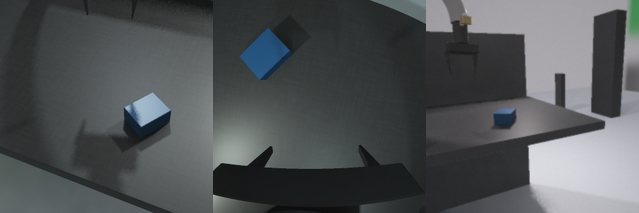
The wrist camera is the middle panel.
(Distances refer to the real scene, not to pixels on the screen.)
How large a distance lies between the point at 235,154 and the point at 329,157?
21.2 cm

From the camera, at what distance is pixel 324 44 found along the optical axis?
12.15 inches

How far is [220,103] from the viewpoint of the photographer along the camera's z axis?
0.320 metres

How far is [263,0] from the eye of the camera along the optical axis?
0.291m

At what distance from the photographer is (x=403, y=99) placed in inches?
12.90

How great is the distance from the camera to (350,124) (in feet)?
1.091

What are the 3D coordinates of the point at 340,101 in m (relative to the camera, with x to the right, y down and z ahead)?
(0.041, -0.009, 0.325)

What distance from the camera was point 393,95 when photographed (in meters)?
0.326

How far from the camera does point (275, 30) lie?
0.990 feet

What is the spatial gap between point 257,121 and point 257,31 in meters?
0.184

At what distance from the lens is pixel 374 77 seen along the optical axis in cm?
32.0

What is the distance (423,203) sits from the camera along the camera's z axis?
0.376m

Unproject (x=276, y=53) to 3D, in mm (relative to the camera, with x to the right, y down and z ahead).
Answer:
(-73, -90, 272)

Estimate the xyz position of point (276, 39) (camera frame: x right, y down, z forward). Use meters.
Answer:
(-0.074, -0.115, 0.268)
